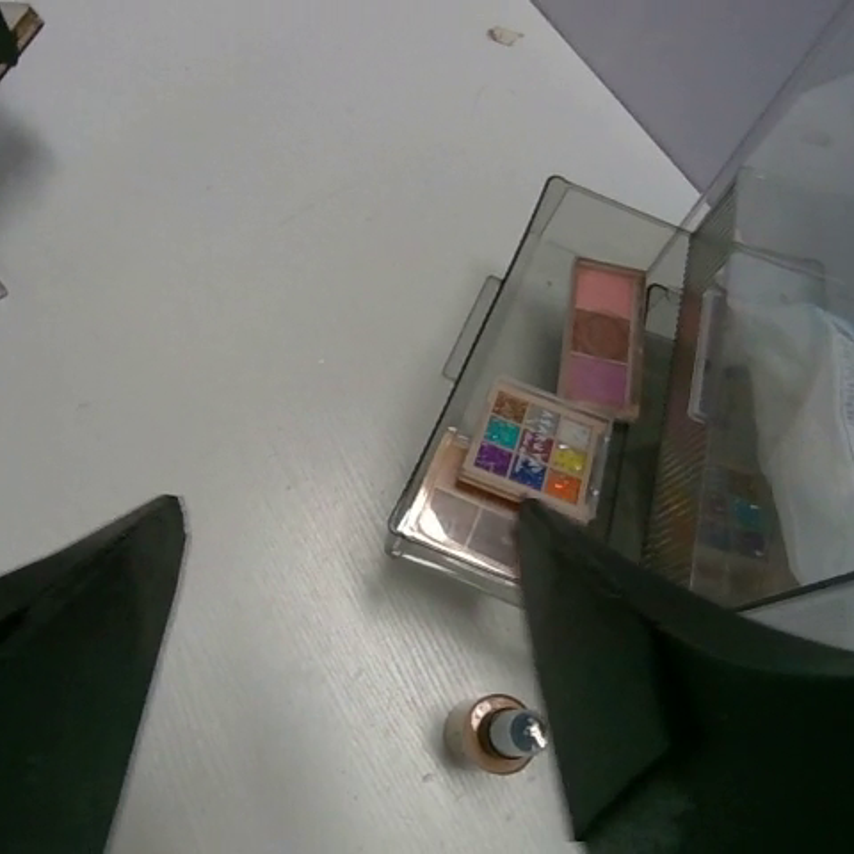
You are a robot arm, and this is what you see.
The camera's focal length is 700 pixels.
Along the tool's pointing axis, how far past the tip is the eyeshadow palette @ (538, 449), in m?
0.15
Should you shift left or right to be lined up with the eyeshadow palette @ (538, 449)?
right
